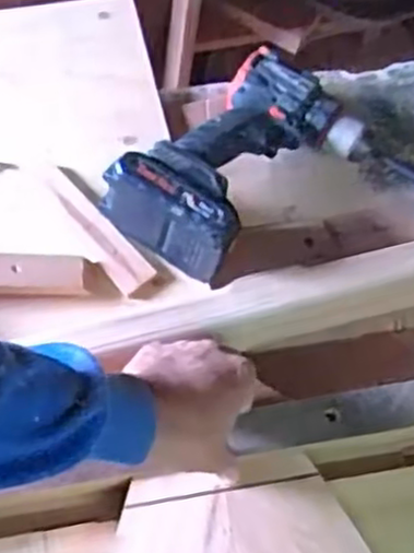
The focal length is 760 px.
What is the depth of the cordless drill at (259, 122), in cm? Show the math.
Endpoints: (137, 242), (316, 78)
Actual span: about 21.6 cm
Span in pixels = sqrt((316 - 137)^2 + (242 - 78)^2) = 243 px
Distance from the camera = focal length * actual span / span in pixels = 760 * 21.6 / 243 = 67.6 cm
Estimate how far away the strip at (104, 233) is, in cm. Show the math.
Endpoints: (43, 170), (145, 283)
Actual span: about 13.6 cm
Span in pixels = sqrt((145 - 43)^2 + (283 - 170)^2) = 152 px
Distance from the camera = focal length * actual span / span in pixels = 760 * 13.6 / 152 = 68.0 cm
